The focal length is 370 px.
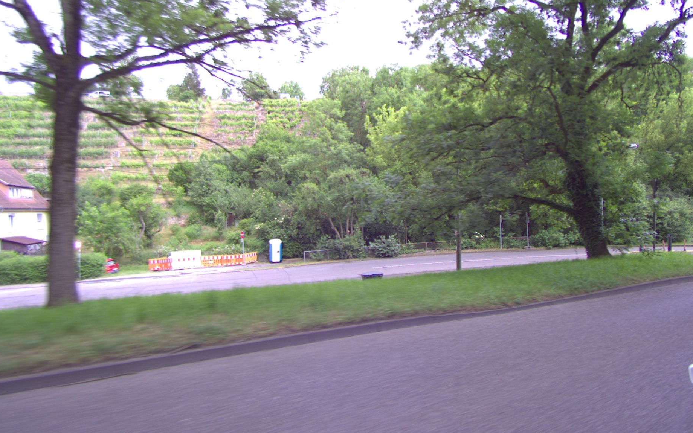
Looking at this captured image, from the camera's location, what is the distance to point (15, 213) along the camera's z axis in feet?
118

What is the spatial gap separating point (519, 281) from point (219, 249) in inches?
1341

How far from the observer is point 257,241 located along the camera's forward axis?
41507mm

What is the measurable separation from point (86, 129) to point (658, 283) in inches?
3236

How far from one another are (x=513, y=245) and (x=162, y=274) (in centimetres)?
2853

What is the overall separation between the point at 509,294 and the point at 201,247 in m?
38.2

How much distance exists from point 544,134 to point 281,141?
51.7 meters

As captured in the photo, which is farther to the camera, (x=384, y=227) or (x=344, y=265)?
(x=384, y=227)

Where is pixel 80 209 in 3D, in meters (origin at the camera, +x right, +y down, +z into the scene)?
(-29.82, -0.74, 41.69)

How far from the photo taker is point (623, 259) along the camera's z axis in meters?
10.8

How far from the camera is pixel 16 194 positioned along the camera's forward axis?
3692 cm

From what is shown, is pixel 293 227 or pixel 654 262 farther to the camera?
pixel 293 227

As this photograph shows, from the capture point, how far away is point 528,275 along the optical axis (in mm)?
8075

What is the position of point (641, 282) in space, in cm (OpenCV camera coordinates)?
(705, 152, 882)

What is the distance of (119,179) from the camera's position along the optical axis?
178 ft

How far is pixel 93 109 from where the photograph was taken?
6.95 metres

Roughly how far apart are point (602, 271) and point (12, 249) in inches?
1604

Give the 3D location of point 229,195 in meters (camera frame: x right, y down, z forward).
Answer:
(-15.02, -2.66, 47.89)

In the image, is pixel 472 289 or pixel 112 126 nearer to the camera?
pixel 472 289

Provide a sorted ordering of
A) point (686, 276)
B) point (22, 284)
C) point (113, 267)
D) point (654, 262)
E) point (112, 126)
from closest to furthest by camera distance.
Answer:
point (112, 126), point (686, 276), point (654, 262), point (22, 284), point (113, 267)

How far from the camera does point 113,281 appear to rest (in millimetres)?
25576

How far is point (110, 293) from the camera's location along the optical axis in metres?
21.8

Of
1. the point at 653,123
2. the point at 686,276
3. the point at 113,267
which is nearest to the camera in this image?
the point at 686,276
